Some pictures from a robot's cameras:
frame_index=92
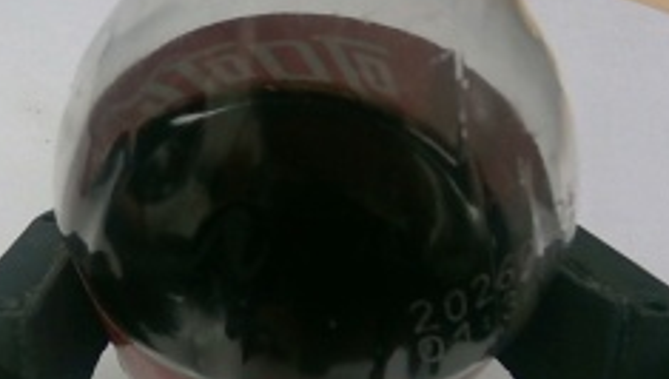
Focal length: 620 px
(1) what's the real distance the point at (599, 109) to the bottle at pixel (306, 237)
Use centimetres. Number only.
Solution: 19.2
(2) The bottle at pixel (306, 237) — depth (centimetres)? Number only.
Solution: 6.6
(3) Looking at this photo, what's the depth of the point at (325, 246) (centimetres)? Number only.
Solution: 6.6
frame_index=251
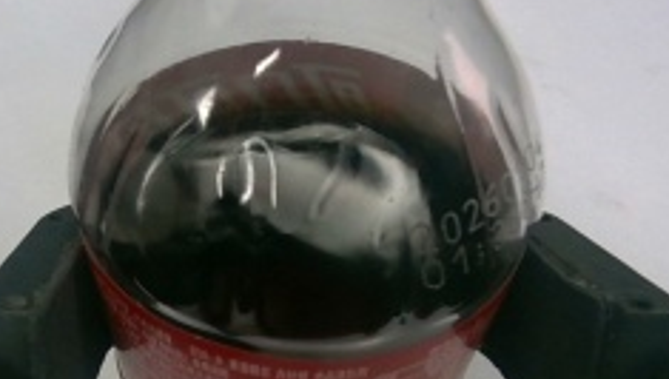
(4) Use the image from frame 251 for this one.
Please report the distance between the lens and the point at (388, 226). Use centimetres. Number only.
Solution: 7.7
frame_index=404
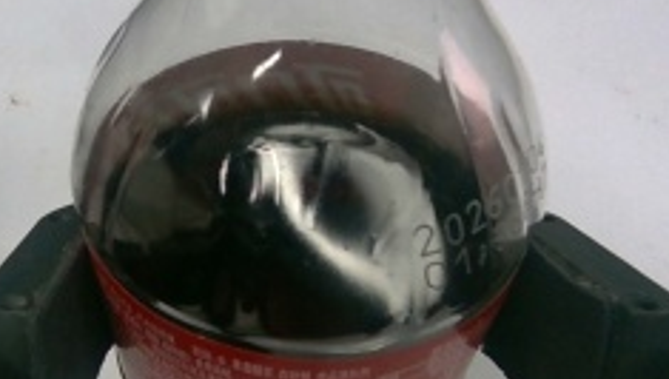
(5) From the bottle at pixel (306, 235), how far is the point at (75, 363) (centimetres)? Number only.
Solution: 4.0
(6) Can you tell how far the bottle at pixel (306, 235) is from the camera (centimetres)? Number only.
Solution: 7.3
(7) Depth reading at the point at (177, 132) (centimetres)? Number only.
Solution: 7.4
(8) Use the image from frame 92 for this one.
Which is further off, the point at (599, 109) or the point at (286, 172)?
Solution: point at (599, 109)
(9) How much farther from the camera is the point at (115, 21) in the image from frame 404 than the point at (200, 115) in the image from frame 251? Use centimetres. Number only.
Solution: 23.4
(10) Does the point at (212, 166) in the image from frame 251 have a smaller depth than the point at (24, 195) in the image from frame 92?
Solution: Yes.
